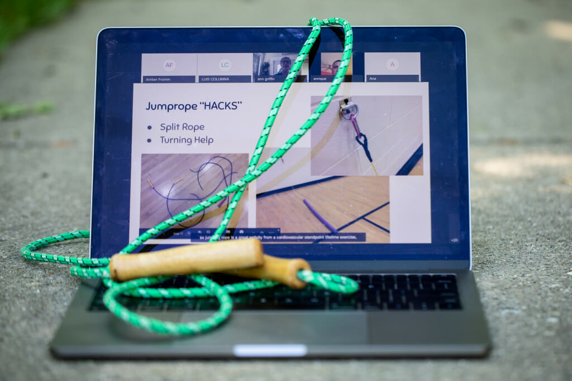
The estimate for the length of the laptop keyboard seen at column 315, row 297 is 272 millimetres.
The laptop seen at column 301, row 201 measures 315 millimetres across.
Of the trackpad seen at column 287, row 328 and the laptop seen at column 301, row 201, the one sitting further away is the laptop.
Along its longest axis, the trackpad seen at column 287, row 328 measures 130 millimetres.
